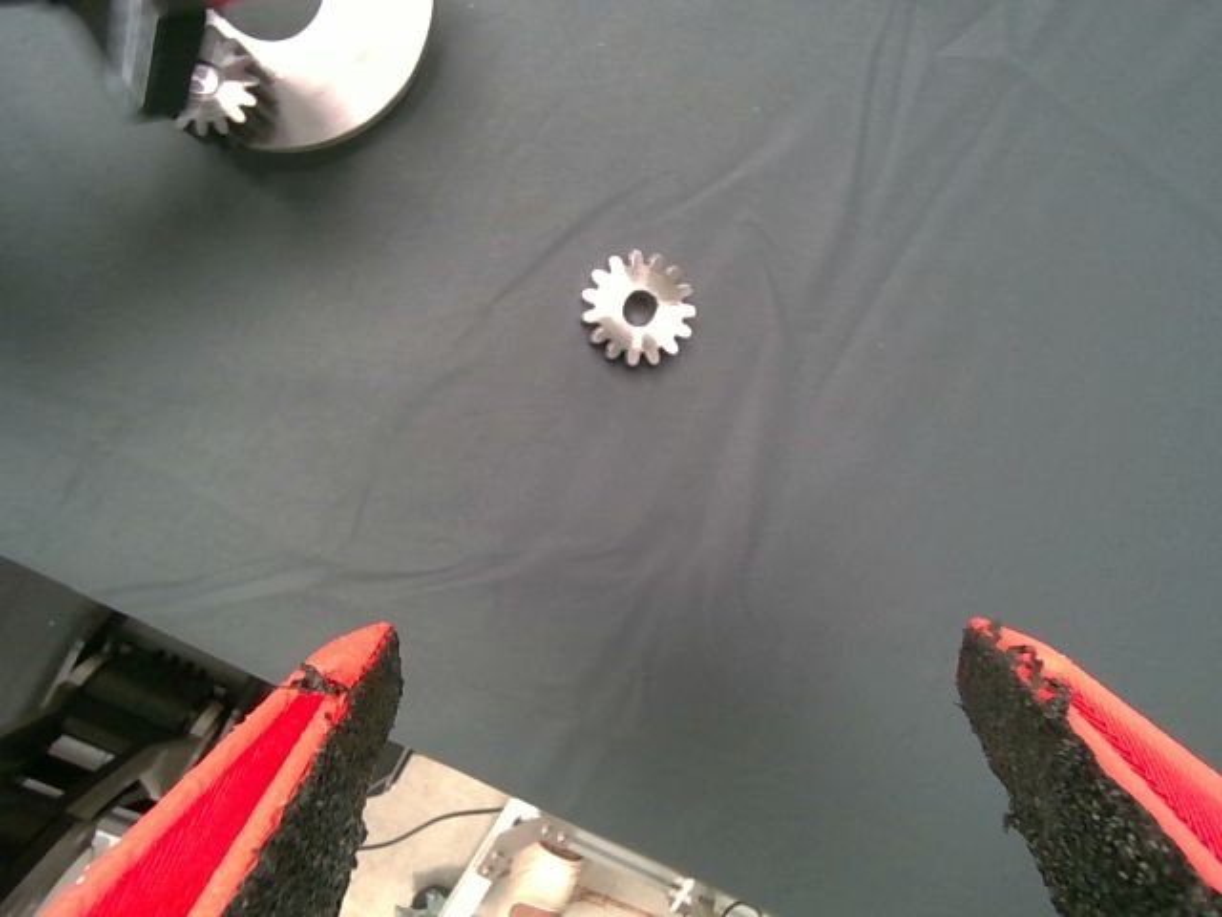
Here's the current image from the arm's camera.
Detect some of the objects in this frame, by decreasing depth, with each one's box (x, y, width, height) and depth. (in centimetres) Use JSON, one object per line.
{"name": "silver metal gear", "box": [582, 250, 115, 117], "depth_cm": 32.6}
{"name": "silver metal ring", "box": [210, 0, 223, 153], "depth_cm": 31.9}
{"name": "silver metal gear", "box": [176, 27, 91, 111], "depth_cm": 29.6}

